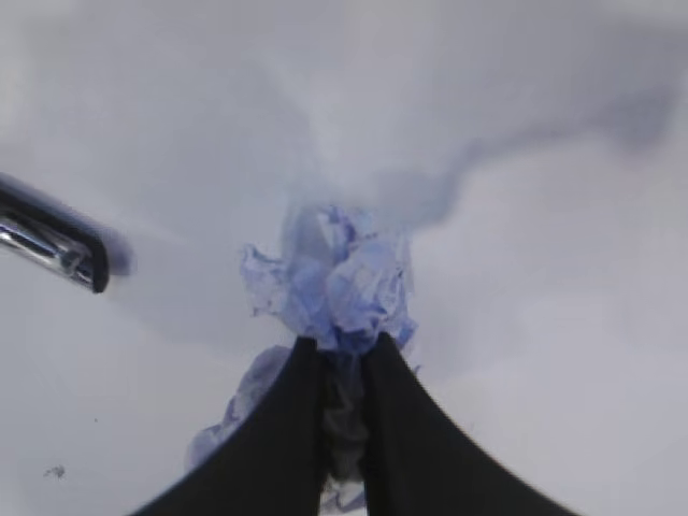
Q1. How far off is the spot at pixel (282,458) from whoever took this picture?
A1. Somewhere near 7.1 cm.

Q2. depth of the spot at pixel (119,120)
A2. Looks like 13.0 cm.

Q3. Compute the depth of the spot at pixel (142,57) in camera coordinates.
A3. I'd say 12.3 cm.

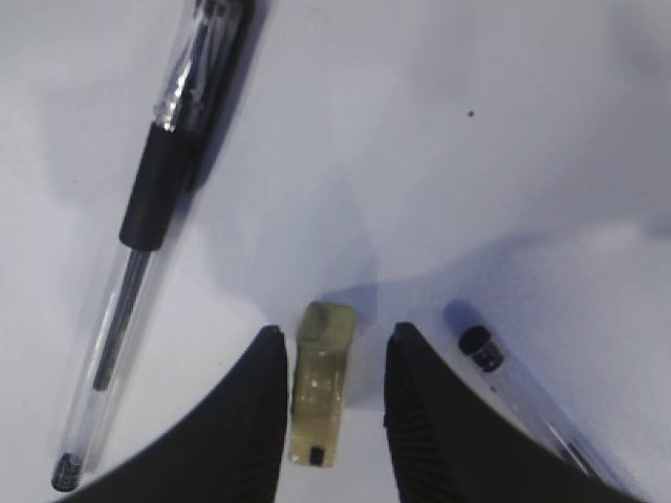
Q4. How far off is the spot at pixel (223,413) from whoever took this picture?
A4. Somewhere near 8.0 cm.

Q5. depth of the spot at pixel (343,72)
A5. Looks like 11.4 cm.

Q6. Compute the depth of the spot at pixel (201,370) in camera coordinates.
A6. I'd say 14.2 cm.

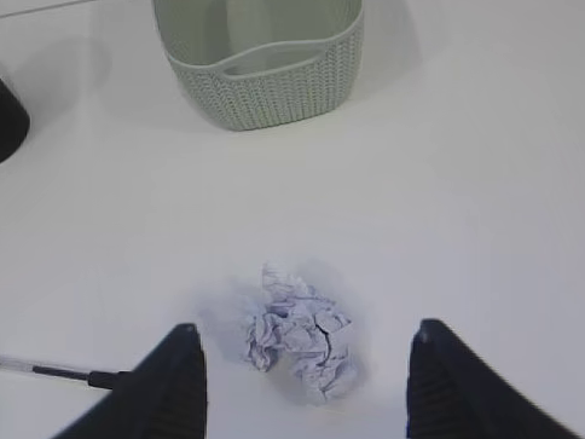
Q7. How far off is the spot at pixel (154,368) from whoever took this picture?
A7. Somewhere near 9.6 cm.

Q8. depth of the spot at pixel (197,301)
A8. Looks like 42.3 cm.

Q9. Compute the depth of the spot at pixel (392,76) in camera coordinates.
A9. I'd say 49.9 cm.

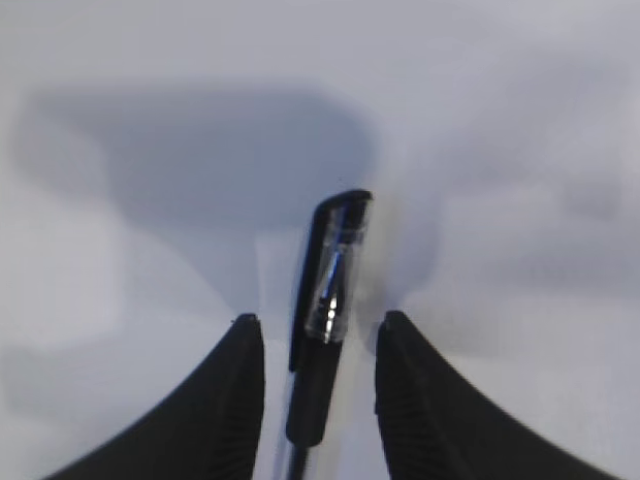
Q10. How far off is the spot at pixel (494,280) from whoever took this picture?
A10. Somewhere near 11.9 cm.

Q11. depth of the spot at pixel (364,184)
A11. Looks like 11.8 cm.

Q12. Compute the depth of the spot at pixel (562,281) in camera coordinates.
A12. I'd say 11.6 cm.

